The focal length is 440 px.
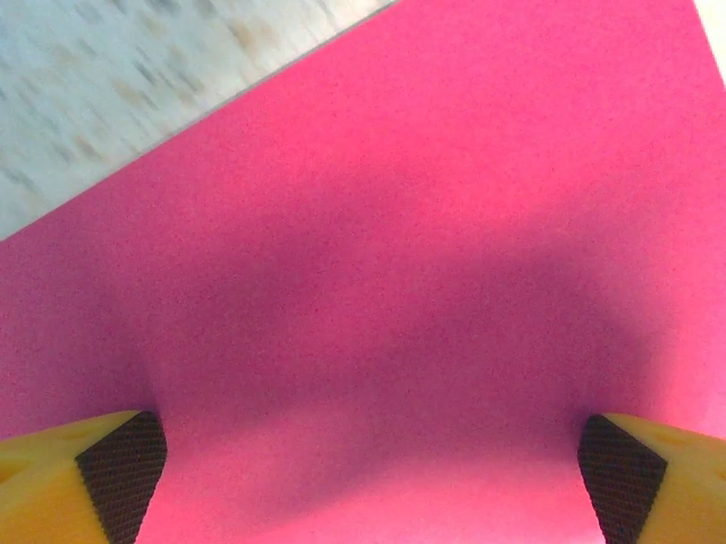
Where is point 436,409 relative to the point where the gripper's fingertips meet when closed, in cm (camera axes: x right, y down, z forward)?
(1.4, -0.5, 0.0)

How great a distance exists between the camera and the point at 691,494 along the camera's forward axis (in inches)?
2.44

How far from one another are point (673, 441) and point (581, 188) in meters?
0.047

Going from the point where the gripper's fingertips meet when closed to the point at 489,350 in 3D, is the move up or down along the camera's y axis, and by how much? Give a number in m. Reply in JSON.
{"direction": "up", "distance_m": 0.018}

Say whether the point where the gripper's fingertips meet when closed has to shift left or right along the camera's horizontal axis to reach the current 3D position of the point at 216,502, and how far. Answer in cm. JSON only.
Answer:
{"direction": "left", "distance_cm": 3.4}

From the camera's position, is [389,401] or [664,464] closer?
[664,464]

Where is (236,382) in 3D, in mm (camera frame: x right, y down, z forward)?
(-26, 23, 92)

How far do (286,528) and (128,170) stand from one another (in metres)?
0.084

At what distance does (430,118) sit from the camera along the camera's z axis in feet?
0.265

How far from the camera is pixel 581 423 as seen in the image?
0.093 m

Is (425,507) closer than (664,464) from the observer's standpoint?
No

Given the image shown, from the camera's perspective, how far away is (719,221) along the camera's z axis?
0.276ft

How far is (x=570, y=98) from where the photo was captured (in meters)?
0.080

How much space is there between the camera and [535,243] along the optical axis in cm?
8.5

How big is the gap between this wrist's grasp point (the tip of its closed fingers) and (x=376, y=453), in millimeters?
6

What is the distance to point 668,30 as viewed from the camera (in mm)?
77

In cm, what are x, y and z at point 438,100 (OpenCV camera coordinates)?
(1.4, -3.1, 8.0)

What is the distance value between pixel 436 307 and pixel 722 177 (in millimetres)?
59

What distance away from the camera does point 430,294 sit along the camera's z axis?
88mm

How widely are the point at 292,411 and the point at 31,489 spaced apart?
4.5 centimetres

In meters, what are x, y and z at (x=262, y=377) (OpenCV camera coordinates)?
(-0.021, 0.022, 0.092)

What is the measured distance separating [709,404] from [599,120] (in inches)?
2.53

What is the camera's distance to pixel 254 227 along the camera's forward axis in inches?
3.35

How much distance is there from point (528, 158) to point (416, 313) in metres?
0.036
